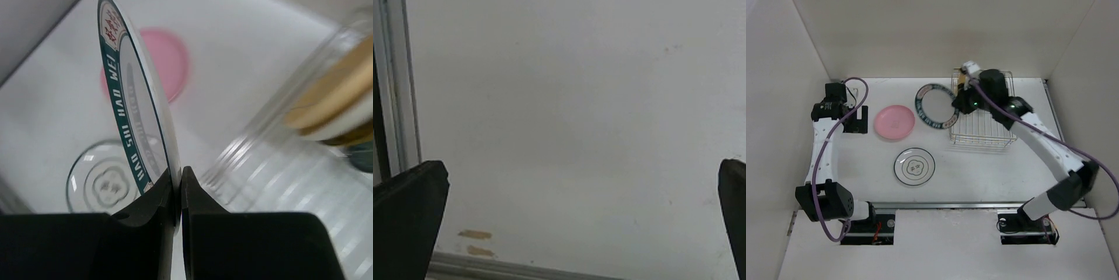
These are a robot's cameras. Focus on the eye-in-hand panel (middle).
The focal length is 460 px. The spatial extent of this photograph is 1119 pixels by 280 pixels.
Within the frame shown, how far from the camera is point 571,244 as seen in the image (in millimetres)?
406

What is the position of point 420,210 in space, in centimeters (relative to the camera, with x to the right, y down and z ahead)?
(-3.9, 2.0, 13.5)

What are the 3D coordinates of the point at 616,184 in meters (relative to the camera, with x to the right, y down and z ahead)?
(0.047, 0.036, 0.371)

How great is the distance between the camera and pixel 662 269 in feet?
1.293

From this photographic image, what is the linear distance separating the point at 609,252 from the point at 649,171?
87mm

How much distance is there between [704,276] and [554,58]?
0.737ft

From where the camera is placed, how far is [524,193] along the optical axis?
0.395 meters

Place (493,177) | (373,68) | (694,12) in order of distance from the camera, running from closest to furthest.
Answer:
(694,12) < (493,177) < (373,68)

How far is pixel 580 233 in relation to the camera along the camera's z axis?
0.399 meters

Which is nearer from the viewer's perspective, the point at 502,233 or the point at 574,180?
the point at 574,180

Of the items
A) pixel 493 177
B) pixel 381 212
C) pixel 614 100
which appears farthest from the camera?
pixel 493 177

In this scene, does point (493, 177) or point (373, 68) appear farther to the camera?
point (373, 68)

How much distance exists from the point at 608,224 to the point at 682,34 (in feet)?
0.557

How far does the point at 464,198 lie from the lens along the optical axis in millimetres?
412

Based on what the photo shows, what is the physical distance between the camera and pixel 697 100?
1.075ft

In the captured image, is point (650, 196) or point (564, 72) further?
point (650, 196)

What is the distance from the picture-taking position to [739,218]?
0.126 m

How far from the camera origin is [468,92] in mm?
369

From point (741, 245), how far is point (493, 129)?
0.276 meters

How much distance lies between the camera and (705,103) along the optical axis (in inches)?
12.88

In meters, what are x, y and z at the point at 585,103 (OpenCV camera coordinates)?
(0.021, -0.028, 0.349)

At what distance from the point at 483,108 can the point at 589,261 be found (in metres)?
0.163

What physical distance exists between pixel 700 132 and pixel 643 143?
0.044 meters
